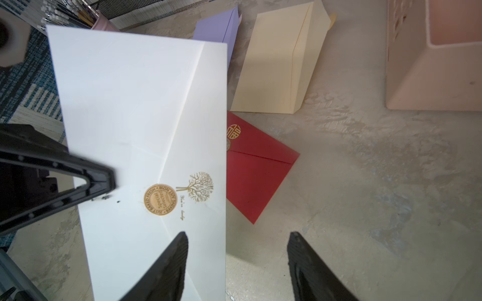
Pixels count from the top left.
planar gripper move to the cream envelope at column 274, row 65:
right: 6.3 centimeters, then up: 7.8 centimeters
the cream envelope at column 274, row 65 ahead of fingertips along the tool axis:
27.5 centimeters
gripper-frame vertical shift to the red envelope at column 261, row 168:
down: 4.9 centimeters
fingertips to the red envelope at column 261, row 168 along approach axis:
15.1 centimeters
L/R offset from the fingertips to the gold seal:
left: 6.8 centimeters
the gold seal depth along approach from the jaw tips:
5.0 centimeters
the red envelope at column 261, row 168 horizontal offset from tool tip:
right: 3.3 centimeters
